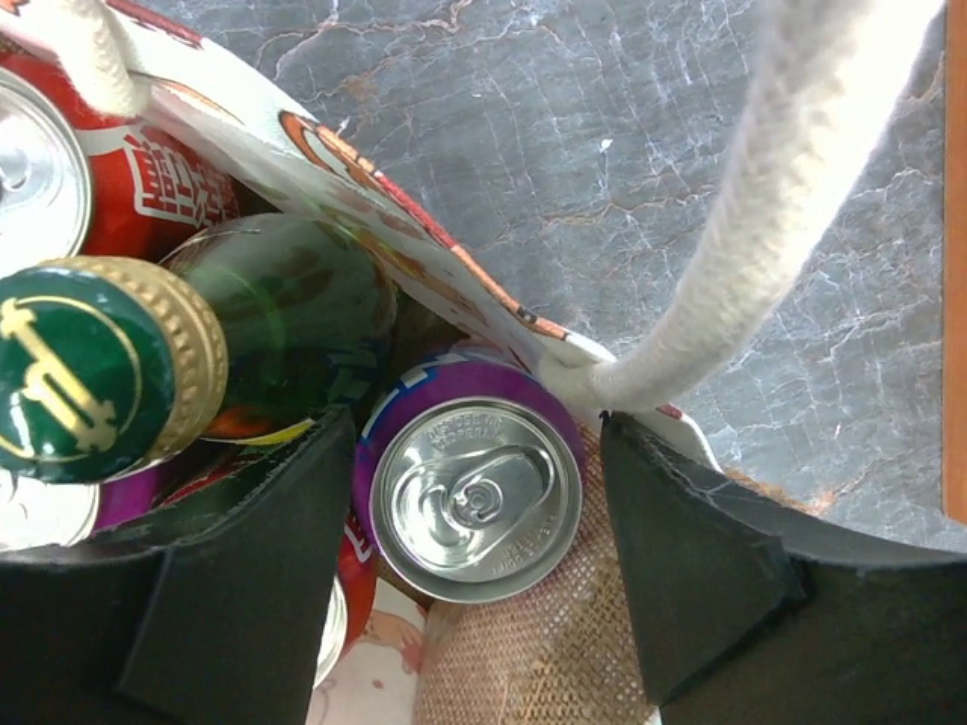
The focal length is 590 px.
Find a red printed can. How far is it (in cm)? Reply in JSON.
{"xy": [92, 182], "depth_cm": 12.9}
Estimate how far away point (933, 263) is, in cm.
27.4
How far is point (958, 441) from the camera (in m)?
0.28
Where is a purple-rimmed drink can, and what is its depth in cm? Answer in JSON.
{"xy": [469, 453], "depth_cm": 14.6}
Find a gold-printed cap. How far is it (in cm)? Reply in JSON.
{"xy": [112, 348], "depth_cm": 6.4}
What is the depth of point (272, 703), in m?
0.09
